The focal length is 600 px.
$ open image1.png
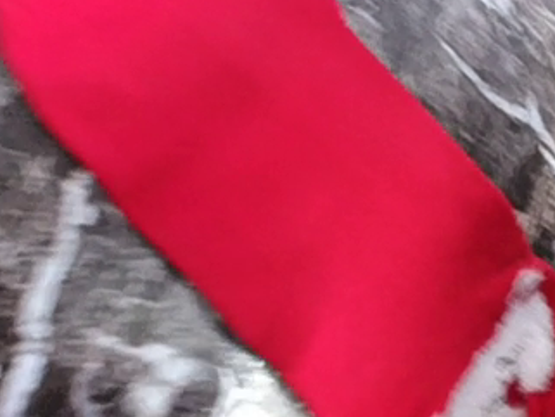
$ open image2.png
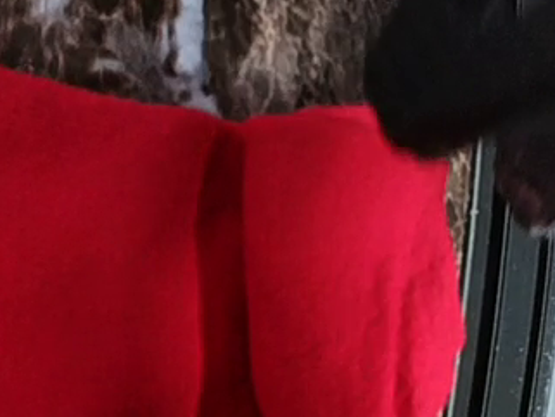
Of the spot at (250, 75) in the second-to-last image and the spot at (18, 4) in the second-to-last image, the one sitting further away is the spot at (250, 75) in the second-to-last image.
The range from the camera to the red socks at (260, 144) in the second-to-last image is 137 mm.
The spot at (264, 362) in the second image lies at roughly 78 mm from the camera.
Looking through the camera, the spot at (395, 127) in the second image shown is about 64 mm away.
